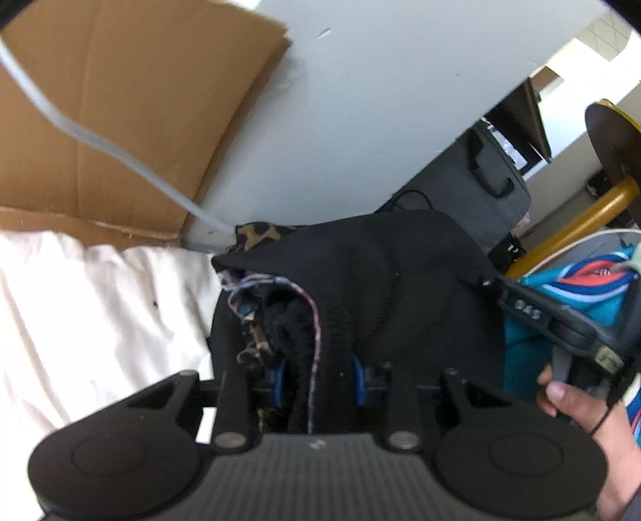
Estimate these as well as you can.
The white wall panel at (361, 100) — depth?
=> 19.6 cm.
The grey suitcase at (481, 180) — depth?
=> 49.3 cm.
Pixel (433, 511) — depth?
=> 3.7 cm.
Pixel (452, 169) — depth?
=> 48.2 cm.
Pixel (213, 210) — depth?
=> 24.8 cm.
